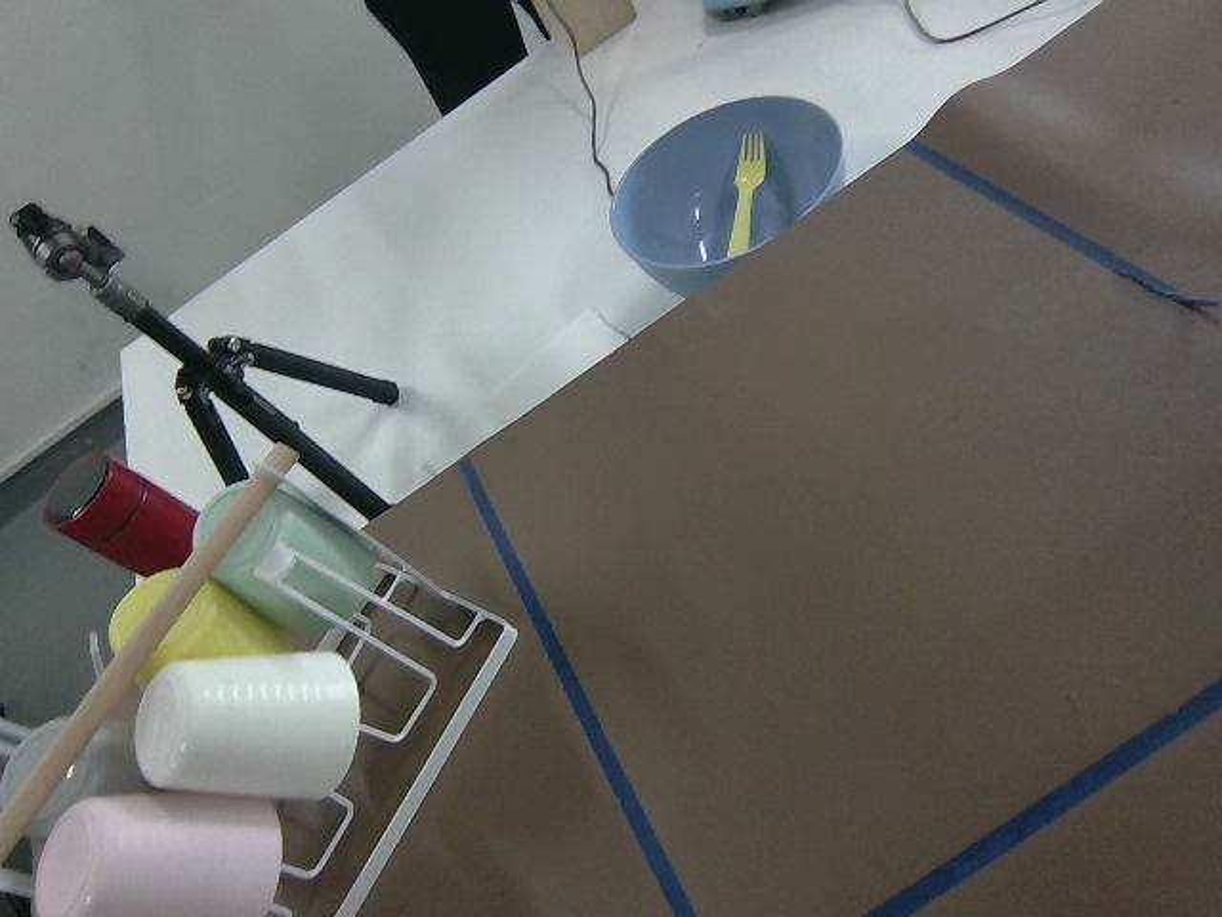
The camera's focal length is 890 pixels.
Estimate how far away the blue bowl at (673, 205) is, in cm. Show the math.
Physical size ≈ 18.9 cm
Edge pixels: (626, 250), (825, 111)
Apparent size = √((825 - 626)² + (250 - 111)²) = 243 px
Depth = focal length × physical size / apparent size = 890 × 18.9 / 243 = 69.2 cm
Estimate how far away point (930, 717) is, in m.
0.42
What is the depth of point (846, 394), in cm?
53.5
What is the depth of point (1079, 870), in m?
0.36
